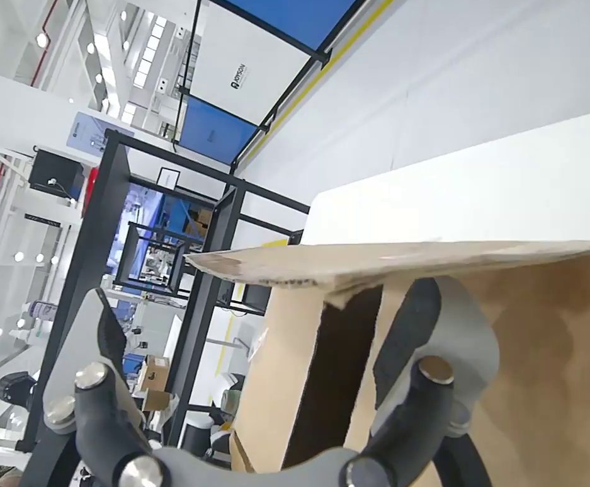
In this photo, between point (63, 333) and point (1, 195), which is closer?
point (63, 333)

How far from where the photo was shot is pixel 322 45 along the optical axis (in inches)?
103.08

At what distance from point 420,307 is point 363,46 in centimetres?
253.6

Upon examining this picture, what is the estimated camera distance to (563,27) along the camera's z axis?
37.60 inches

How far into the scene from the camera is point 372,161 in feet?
5.373

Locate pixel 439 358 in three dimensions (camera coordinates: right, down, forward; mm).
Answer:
(35, 28, 75)

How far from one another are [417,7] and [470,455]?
88.40 inches

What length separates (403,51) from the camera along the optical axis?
1725 millimetres

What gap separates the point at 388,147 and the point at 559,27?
29.08 inches

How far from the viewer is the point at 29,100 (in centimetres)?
289.8

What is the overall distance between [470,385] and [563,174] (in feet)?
0.948

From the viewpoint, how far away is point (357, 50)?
87.98 inches

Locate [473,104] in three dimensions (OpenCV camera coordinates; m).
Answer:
(0.668, -0.517, 1.195)

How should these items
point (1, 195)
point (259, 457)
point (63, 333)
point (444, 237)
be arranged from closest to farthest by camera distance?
point (259, 457)
point (444, 237)
point (63, 333)
point (1, 195)

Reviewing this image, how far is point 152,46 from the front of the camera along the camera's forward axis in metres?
4.762

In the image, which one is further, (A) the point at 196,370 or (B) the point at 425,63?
(B) the point at 425,63

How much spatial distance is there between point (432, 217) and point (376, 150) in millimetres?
1334

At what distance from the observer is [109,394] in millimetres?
68

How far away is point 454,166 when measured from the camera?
38.5 cm

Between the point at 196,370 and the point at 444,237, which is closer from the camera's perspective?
the point at 444,237

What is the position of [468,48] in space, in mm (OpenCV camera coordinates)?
(717, -802, 1302)

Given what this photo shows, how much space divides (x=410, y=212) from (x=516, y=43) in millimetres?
1127

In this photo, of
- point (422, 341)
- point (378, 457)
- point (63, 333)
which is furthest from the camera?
point (63, 333)
